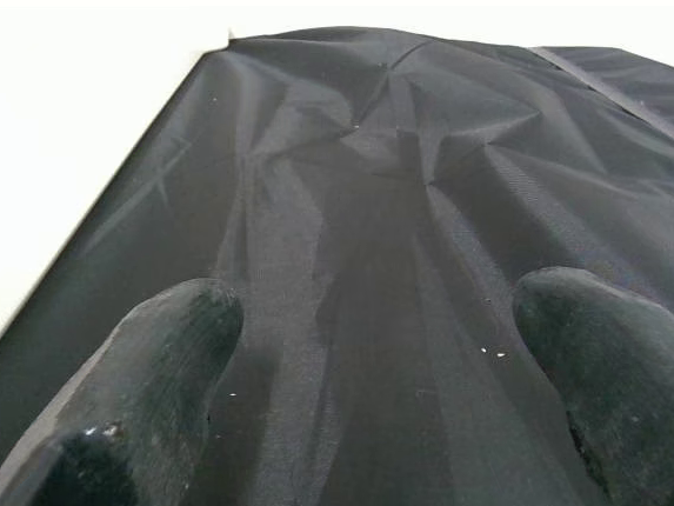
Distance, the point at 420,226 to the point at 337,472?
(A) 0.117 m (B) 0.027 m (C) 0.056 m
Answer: (A)
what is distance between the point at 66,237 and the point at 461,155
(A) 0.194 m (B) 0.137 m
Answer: (A)
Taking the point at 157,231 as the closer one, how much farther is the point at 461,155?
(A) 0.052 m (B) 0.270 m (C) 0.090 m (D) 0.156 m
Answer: (A)
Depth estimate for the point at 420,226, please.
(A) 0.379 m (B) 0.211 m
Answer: (B)
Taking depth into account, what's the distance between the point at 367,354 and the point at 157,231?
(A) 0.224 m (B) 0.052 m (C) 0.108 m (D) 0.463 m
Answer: (C)
